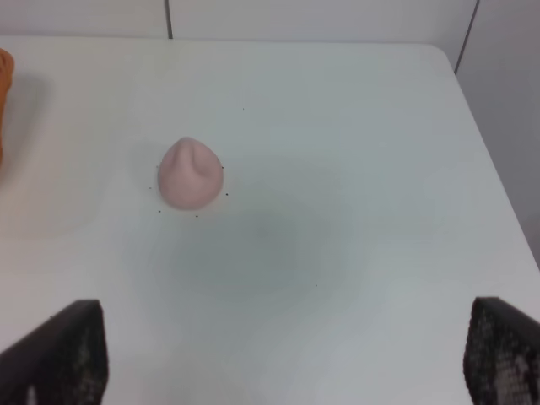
Q: The point at (414, 126) and the point at (378, 220): which is further from the camera? Use a full sentence.
A: Between the point at (414, 126) and the point at (378, 220), the one lying at greater depth is the point at (414, 126).
Q: The point at (422, 217) and the point at (238, 349): which is further from the camera? Use a full sentence.
A: Between the point at (422, 217) and the point at (238, 349), the one lying at greater depth is the point at (422, 217).
Q: The point at (175, 180) and the point at (323, 117): which is further from the camera? Use a full sentence.
A: Between the point at (175, 180) and the point at (323, 117), the one lying at greater depth is the point at (323, 117).
Q: From the camera, how far is the point at (445, 278)? Use a full sentence.
A: Along the camera's viewing axis, the point at (445, 278) is 47.1 centimetres out.
